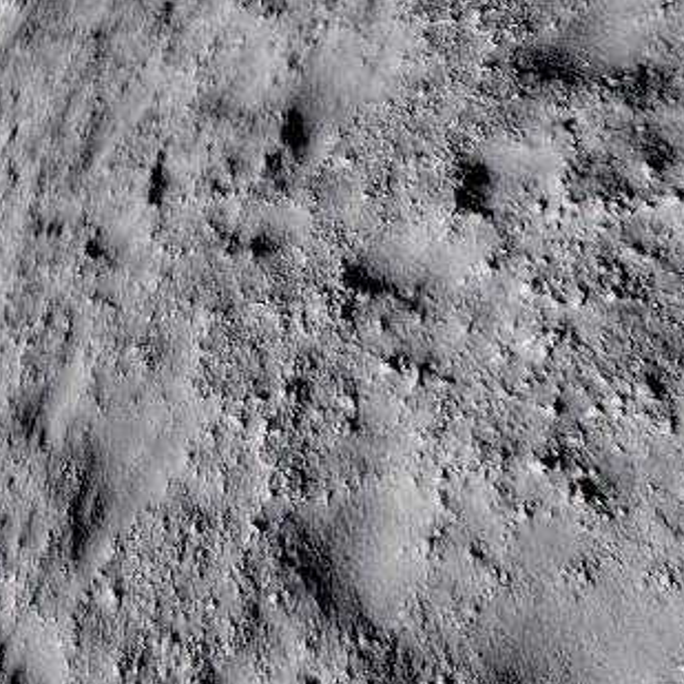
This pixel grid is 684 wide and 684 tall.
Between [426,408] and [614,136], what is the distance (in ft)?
7.33

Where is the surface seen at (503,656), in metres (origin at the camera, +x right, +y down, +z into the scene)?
(0.80, 1.59, 3.57)

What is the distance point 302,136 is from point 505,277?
10.1 feet

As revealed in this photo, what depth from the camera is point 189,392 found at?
19.4 ft

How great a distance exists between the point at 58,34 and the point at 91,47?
2.03 meters

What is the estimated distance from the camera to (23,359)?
7.77 metres

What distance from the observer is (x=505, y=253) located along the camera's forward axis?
4901 millimetres

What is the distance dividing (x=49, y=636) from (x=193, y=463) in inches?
69.3

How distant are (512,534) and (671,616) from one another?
839mm

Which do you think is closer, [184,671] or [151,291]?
[184,671]

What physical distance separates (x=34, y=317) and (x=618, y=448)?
6.72 metres

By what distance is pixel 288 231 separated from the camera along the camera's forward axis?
6.31 metres

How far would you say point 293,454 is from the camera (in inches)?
195

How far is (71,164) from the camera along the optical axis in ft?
32.2

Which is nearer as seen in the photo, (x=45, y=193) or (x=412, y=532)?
(x=412, y=532)

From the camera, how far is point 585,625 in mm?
3457

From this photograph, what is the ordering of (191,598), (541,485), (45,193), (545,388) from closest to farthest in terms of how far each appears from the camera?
(541,485) < (545,388) < (191,598) < (45,193)

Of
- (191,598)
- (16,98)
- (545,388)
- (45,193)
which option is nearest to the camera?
(545,388)

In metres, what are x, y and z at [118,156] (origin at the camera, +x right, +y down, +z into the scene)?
(-2.93, -2.39, 9.09)

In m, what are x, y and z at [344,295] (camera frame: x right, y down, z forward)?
(0.00, -0.35, 5.51)

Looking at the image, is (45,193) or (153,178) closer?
(153,178)

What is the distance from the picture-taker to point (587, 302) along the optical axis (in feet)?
14.4

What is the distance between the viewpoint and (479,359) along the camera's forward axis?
4.57 meters
